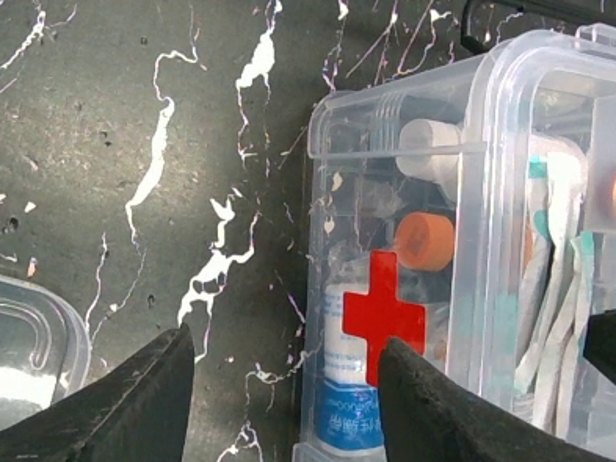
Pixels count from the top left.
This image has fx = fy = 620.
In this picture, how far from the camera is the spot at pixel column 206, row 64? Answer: 10.7 inches
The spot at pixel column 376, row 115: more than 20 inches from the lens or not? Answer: No
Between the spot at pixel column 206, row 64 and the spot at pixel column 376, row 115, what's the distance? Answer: 3.1 inches
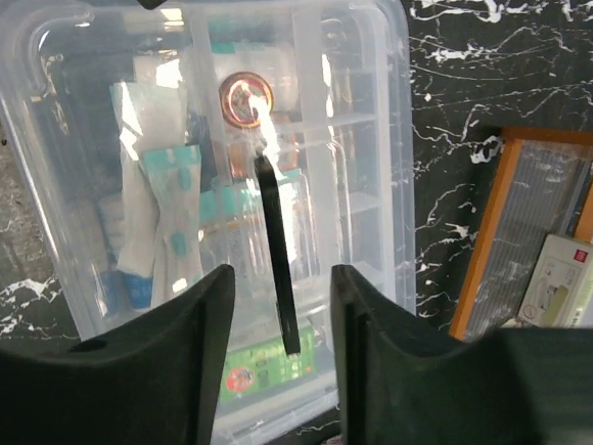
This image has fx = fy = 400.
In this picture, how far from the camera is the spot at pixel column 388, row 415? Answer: 2.7 inches
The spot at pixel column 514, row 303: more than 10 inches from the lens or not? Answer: Yes
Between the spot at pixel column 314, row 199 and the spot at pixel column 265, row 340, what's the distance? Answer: 3.1 inches
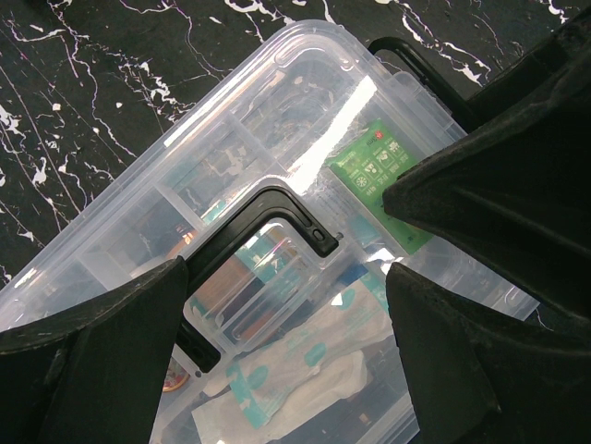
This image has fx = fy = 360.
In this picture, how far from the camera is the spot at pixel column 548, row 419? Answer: 2.3 inches
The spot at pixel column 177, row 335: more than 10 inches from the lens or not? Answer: No
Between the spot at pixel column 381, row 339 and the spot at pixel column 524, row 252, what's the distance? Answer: 3.0 inches
